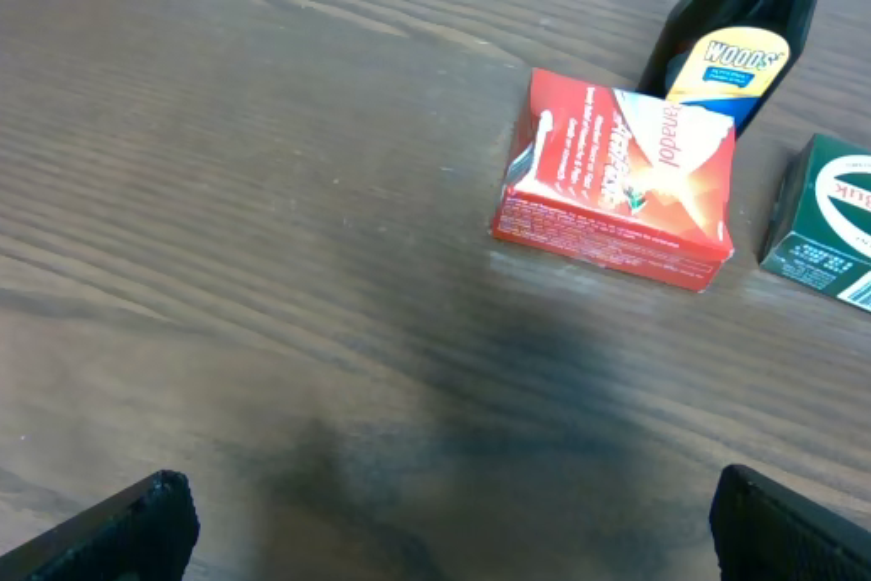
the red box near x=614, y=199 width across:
8.2 centimeters
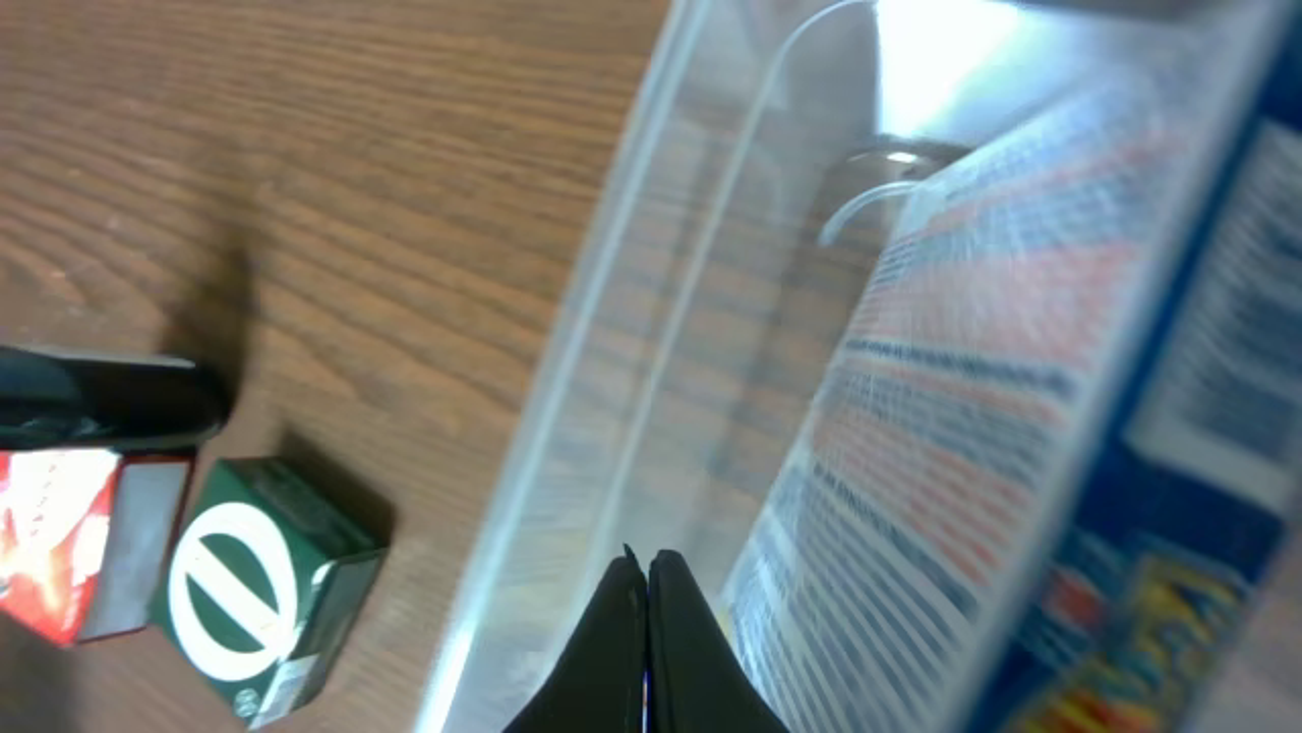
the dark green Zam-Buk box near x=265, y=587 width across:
6.5 centimeters
